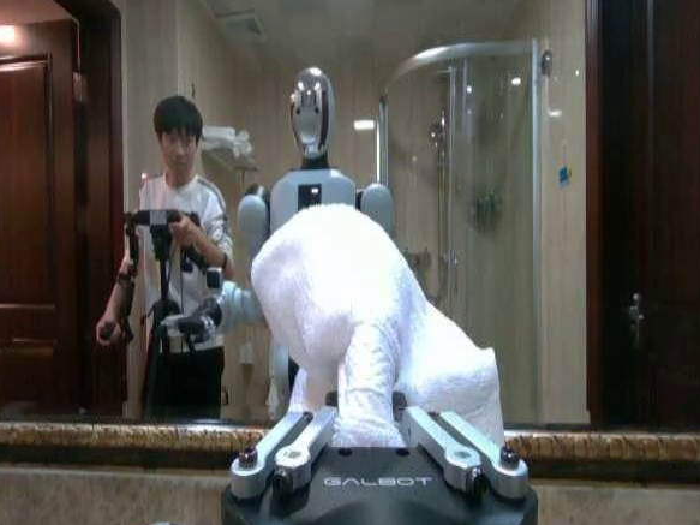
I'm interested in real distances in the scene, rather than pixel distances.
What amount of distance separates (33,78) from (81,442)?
6.911 ft

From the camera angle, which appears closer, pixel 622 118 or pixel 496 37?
pixel 622 118

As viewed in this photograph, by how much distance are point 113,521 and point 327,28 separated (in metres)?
2.543

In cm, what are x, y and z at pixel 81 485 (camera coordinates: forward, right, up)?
(51.4, -36.1, -22.5)

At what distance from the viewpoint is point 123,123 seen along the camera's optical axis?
201.2 cm

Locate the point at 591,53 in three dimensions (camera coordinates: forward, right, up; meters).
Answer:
(1.575, 0.966, 0.626)

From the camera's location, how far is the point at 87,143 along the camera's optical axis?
1.965 metres

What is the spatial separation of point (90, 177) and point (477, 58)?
83.01 inches

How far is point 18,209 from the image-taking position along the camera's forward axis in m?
1.960

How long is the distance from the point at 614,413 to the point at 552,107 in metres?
1.132

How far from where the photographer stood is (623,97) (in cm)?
152.3

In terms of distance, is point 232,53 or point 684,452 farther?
point 232,53

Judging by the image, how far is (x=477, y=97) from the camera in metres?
2.293

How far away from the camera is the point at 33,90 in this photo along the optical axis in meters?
1.962

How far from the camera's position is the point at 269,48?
278.8 cm

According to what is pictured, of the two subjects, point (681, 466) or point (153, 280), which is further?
point (153, 280)

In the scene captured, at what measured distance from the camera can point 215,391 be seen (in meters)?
1.809

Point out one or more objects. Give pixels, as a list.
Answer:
- towel [359, 324]
- mirror [628, 220]
